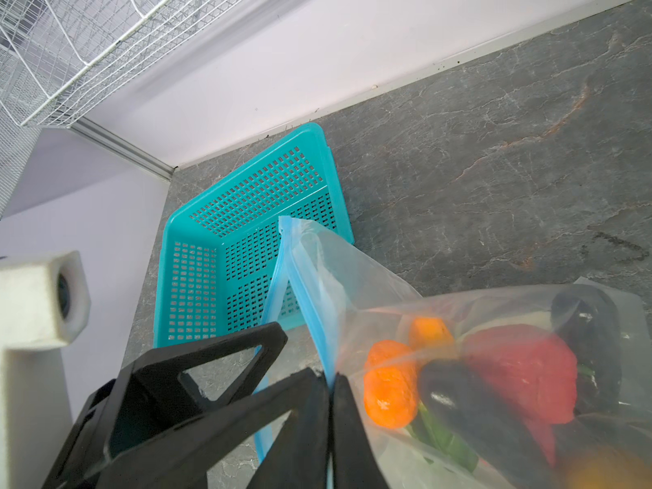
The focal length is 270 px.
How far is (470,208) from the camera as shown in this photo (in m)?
0.354

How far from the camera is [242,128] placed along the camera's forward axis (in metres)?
0.645

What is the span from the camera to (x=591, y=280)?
27.6cm

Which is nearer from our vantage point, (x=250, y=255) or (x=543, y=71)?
(x=543, y=71)

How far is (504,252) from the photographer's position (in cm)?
32.2

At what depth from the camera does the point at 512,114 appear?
1.180 feet

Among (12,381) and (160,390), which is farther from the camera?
(160,390)

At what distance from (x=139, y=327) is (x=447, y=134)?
74.9cm

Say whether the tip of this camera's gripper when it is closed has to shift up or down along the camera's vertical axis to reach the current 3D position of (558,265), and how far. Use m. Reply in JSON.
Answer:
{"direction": "up", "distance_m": 0.027}

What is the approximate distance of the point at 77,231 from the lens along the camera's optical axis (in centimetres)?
63.9

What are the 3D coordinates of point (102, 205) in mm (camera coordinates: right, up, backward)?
(-556, 93, -683)

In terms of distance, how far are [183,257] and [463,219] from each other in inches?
18.73

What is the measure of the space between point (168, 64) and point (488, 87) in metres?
0.558

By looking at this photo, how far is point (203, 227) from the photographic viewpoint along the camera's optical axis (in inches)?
21.21

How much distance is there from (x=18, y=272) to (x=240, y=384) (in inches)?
4.76

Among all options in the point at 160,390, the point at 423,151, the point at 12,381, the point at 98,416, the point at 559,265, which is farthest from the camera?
the point at 423,151

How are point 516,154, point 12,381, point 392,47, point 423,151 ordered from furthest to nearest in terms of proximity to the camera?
point 392,47 > point 423,151 > point 516,154 > point 12,381

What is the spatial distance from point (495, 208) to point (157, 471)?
38.1cm

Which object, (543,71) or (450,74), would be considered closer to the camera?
(543,71)

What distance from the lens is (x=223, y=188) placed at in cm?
47.1

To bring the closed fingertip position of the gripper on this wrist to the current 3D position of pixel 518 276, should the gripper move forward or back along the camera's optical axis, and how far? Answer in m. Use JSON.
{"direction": "forward", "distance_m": 0.213}

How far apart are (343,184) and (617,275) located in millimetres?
350

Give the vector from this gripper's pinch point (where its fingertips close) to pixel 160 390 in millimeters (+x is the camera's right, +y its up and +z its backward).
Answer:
(-91, -28, -59)

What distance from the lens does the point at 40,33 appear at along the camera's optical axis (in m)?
0.463

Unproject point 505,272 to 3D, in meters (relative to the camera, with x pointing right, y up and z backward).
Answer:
(0.208, -0.030, -0.316)

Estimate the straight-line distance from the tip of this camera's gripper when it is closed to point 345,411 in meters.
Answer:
0.022

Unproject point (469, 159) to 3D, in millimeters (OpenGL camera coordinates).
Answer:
(198, 110, -372)
